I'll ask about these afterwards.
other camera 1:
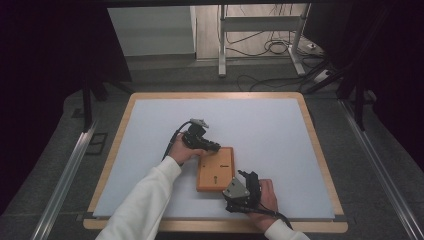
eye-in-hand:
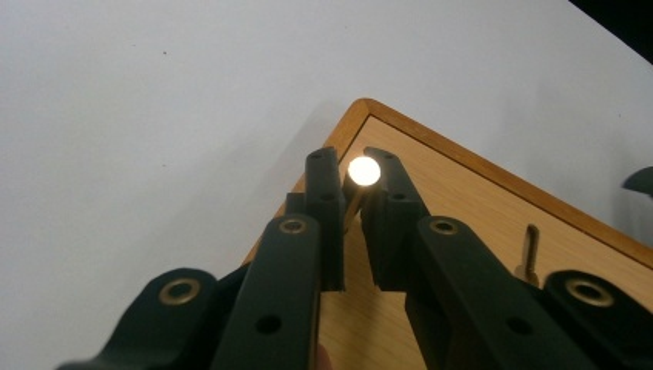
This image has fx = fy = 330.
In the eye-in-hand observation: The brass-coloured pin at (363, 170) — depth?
9.1 cm
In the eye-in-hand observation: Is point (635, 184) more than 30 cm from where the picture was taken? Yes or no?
no
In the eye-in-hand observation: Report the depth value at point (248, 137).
14.2 cm
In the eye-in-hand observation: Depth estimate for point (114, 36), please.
14.0 cm
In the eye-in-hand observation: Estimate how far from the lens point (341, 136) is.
12.5 cm
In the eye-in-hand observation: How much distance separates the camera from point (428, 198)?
11.7 cm
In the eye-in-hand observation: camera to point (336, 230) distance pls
7.7 cm
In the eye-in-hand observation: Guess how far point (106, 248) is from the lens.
10.8 cm
